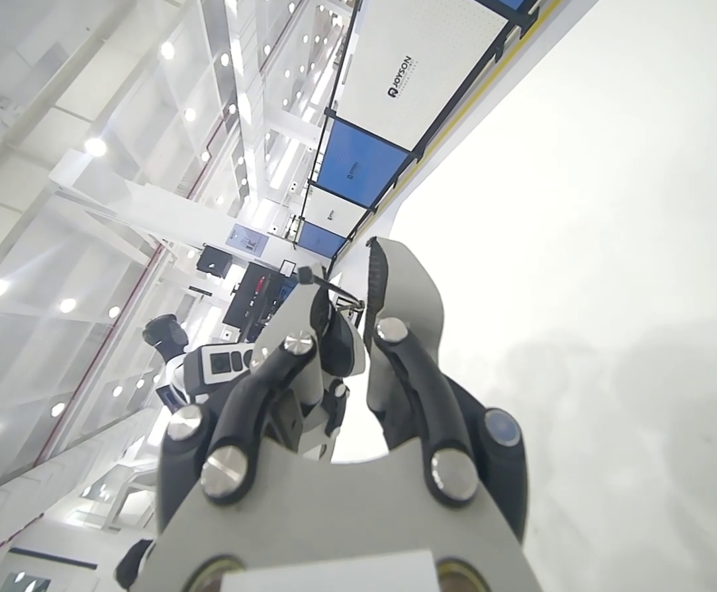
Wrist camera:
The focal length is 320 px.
| farthest of point column 600, row 103 and point column 110, row 30 | point column 110, row 30 |
| point column 137, row 524 / point column 600, row 103 distance | 686 cm |
| camera-to-point column 184, row 532 distance | 6 cm |
| point column 10, row 303 z distance from camera | 357 cm |
